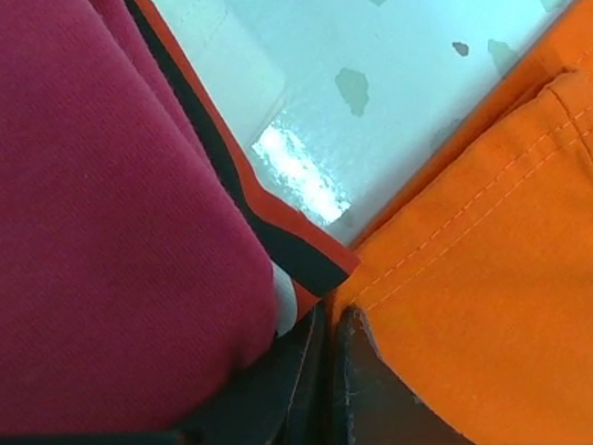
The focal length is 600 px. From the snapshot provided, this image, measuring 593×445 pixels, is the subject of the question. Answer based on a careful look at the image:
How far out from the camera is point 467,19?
14.7cm

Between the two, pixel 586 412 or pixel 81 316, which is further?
pixel 586 412

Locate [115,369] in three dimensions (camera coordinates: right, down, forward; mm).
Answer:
(-27, 22, 93)

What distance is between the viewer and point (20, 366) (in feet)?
0.295

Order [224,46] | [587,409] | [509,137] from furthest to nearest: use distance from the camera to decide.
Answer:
[587,409], [509,137], [224,46]

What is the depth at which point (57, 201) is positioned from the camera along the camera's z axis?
0.088m

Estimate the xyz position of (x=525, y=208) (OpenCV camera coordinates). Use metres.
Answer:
(0.063, -0.004, 0.157)

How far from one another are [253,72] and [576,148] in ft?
0.309

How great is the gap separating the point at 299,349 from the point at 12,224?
2.01 inches

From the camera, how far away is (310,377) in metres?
0.098

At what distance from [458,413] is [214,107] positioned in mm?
108

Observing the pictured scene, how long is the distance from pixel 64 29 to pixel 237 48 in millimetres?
41

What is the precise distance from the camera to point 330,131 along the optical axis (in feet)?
0.472

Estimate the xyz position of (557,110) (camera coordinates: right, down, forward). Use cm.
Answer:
(7.1, -3.0, 15.4)

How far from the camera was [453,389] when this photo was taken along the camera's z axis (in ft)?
0.522

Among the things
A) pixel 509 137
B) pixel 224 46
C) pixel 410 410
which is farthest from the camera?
pixel 509 137

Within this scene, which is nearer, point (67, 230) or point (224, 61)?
point (67, 230)

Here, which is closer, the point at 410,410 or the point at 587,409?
the point at 410,410

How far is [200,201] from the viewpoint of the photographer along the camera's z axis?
0.093 metres

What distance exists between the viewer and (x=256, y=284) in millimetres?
99

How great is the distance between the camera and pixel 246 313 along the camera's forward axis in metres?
0.099
